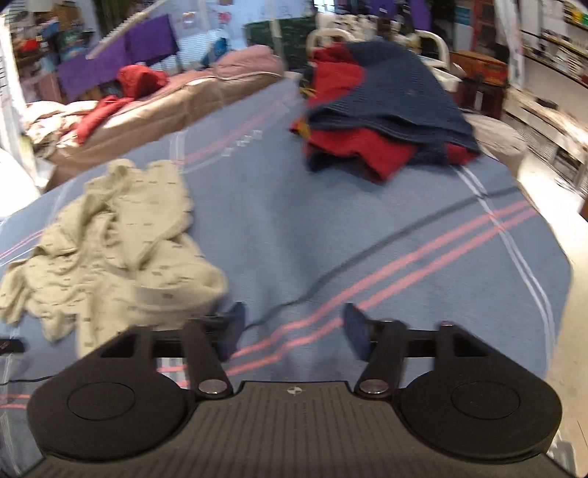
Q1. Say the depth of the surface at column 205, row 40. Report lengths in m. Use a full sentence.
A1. The surface at column 205, row 40 lies at roughly 2.285 m from the camera.

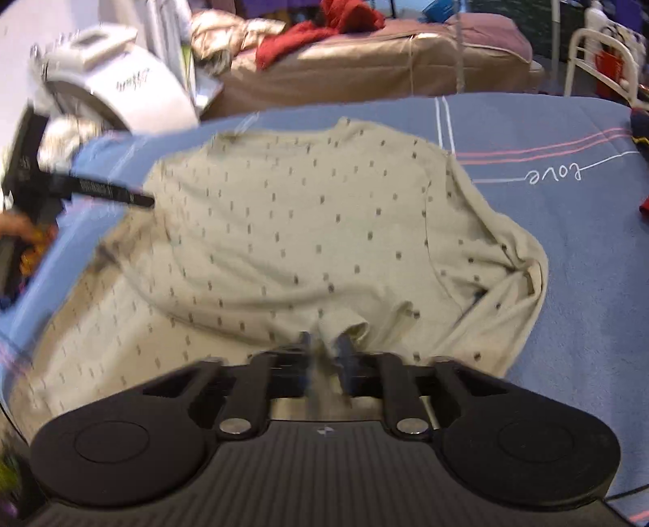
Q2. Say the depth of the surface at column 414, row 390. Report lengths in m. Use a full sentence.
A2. The surface at column 414, row 390 lies at roughly 0.074 m from the camera.

